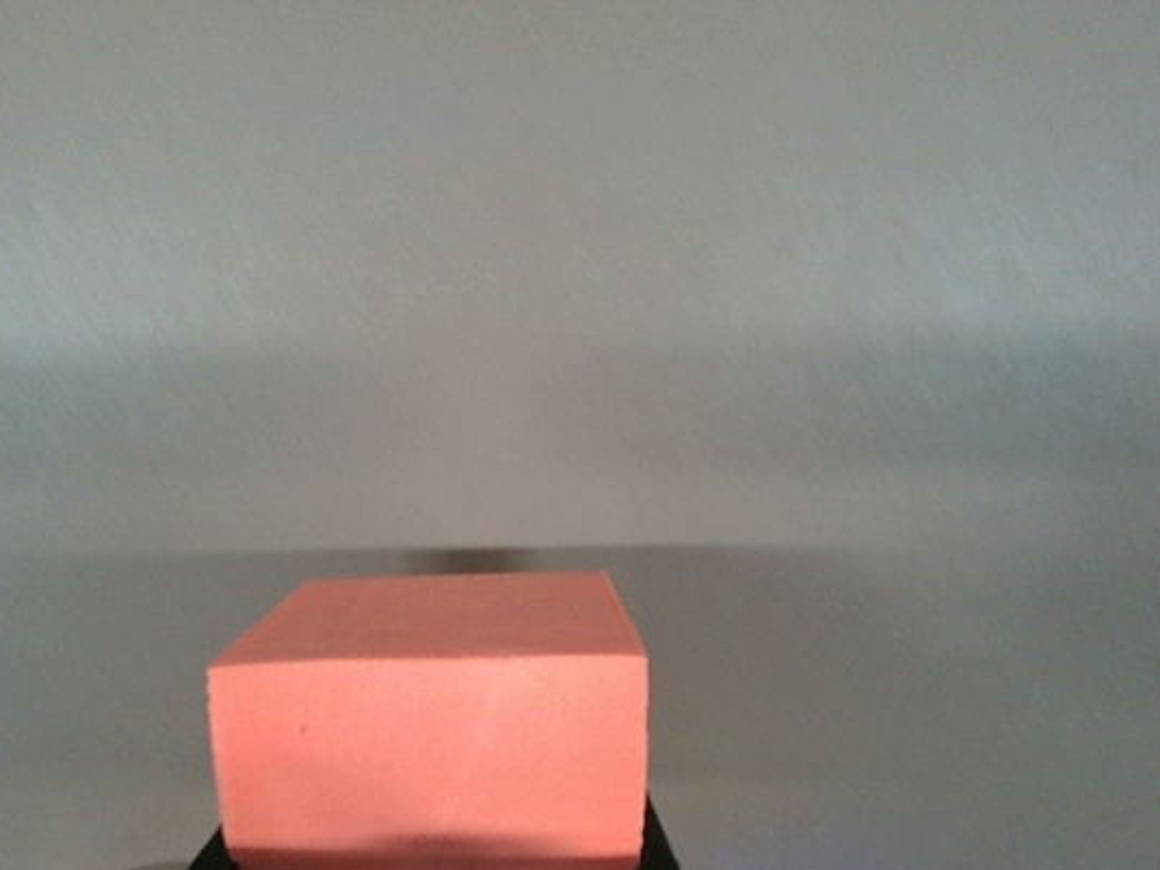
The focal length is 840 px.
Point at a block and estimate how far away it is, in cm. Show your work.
Position in the image: (431, 747)
Edges: (222, 807), (642, 803)
Span in pixels = √((642 - 222)² + (807 - 803)²) = 420 px
True span ≈ 6.0 cm
Distance = focal length · true span / span in pixels = 840 · 6.0 / 420 = 12.0 cm
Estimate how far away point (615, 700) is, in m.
0.115
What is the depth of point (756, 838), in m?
0.226
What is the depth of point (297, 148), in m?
0.194
